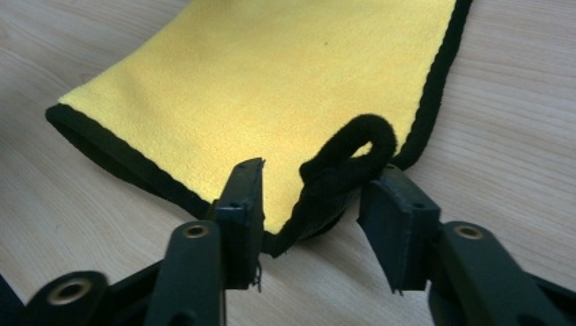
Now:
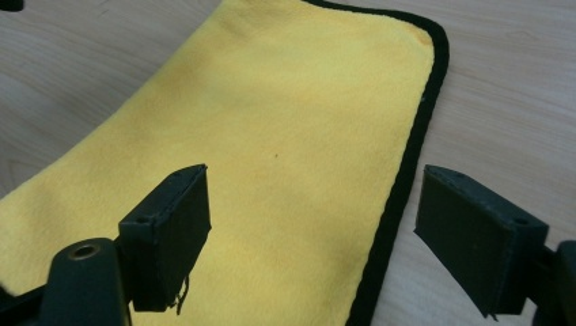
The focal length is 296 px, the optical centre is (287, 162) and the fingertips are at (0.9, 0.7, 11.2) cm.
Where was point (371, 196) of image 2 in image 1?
[417, 63]
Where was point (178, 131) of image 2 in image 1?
[232, 33]
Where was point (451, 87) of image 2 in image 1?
out of view
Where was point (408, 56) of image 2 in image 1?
out of view
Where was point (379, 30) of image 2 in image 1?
out of view
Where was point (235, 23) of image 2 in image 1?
out of view
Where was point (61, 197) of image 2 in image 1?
[141, 80]
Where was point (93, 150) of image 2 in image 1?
[161, 45]
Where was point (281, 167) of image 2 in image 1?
[332, 51]
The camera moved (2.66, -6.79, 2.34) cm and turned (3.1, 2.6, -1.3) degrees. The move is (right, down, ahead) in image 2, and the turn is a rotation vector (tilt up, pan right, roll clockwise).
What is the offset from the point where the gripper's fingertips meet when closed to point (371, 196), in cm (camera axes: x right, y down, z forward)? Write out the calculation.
In image 1: (417, 63)
Lens distortion: small
With the camera's turn undone = (417, 63) rotated by (-3.1, -2.6, 1.3) degrees = (401, 85)
Shift in y = 85 - 196 = -111 px
Pixels from centre = 85 - 162 = -77 px
Depth = (focal length * move down - pixels from centre * move ahead) / shift = (296 * (-6.79) - (-77) * 2.34) / (-111) = (-2009.84 - (-180.18)) / (-111) = -1829.66 / (-111) = 16.5 cm
Right of the camera = (x - centre x) * depth / focal length = (371 - 287) * 16.5 / 296 = 4.7 cm
Down from the camera = (y - centre y) * depth / focal length = (196 - 162) * 16.5 / 296 = 1.9 cm
From the fingertips = (right, down, depth) - fingertips = (4.7, 1.9, 16.5) - (0.9, 0.7, 11.2) = (3.8, 1.2, 5.3) cm
Between the fingers? no
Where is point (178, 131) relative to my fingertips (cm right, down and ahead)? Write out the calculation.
In image 1: (232, 33)
Lens distortion: small
With the camera's turn undone = (232, 33) rotated by (-3.1, -2.6, 1.3) degrees = (222, 49)
Shift in y = 49 - 131 = -82 px
Pixels from centre = 49 - 162 = -113 px
Depth = (focal length * move down - pixels from centre * move ahead) / shift = (296 * (-6.79) - (-113) * 2.34) / (-82) = (-2009.84 - (-264.42)) / (-82) = -1745.42 / (-82) = 21.3 cm
Right of the camera = (x - centre x) * depth / focal length = (178 - 287) * 21.3 / 296 = -7.8 cm
Down from the camera = (y - centre y) * depth / focal length = (131 - 162) * 21.3 / 296 = -2.2 cm
From the fingertips = (right, down, depth) - fingertips = (-7.8, -2.2, 21.3) - (0.9, 0.7, 11.2) = (-8.7, -2.9, 10.1) cm
Between the fingers? no
